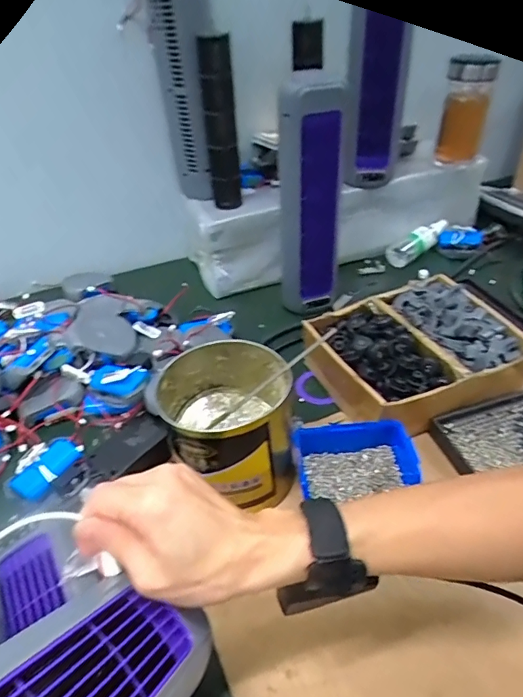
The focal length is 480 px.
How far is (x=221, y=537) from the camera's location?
0.279 m

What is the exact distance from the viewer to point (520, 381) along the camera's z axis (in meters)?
0.560

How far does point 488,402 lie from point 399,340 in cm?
11.9

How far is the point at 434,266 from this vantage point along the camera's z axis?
0.809 meters

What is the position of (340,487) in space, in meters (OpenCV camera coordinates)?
(0.077, 0.135, 0.463)

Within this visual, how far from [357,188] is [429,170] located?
0.222 m

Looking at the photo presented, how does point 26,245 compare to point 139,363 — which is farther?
point 26,245

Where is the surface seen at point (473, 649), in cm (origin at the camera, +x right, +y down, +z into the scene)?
(15.9, 22.7, 35.8)

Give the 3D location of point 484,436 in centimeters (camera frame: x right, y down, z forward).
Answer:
(23.3, 9.2, 49.9)

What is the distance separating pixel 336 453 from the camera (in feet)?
1.598

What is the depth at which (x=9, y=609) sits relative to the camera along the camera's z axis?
13.99 inches

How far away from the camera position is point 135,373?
54.5cm

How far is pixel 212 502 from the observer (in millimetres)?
292

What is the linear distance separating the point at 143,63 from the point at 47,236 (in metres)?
0.372

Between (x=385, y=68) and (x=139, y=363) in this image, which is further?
(x=385, y=68)

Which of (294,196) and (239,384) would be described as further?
(294,196)

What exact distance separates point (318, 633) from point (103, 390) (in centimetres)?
33.4

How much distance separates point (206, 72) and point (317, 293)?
32.6 centimetres

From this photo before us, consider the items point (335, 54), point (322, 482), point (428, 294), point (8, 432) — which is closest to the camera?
point (322, 482)

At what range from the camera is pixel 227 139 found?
66.2 cm

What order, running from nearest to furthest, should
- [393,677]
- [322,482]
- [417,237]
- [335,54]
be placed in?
[393,677]
[322,482]
[335,54]
[417,237]

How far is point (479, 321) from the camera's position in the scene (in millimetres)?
558

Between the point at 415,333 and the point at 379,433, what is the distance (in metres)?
0.137
